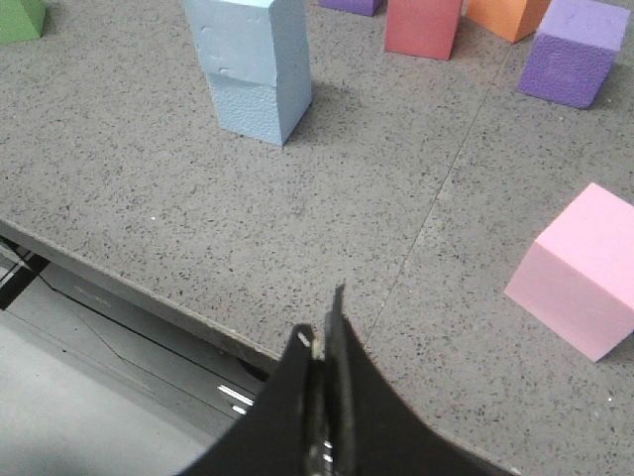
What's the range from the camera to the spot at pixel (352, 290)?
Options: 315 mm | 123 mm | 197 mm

315 mm

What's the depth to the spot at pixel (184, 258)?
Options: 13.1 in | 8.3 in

13.1 in

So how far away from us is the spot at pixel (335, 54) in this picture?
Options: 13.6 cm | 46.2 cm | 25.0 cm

46.2 cm

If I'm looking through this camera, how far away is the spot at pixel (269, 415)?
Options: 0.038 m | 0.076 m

0.076 m

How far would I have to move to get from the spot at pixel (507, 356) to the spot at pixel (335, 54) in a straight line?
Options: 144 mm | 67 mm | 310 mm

310 mm

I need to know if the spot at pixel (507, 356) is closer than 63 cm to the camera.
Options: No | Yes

Yes

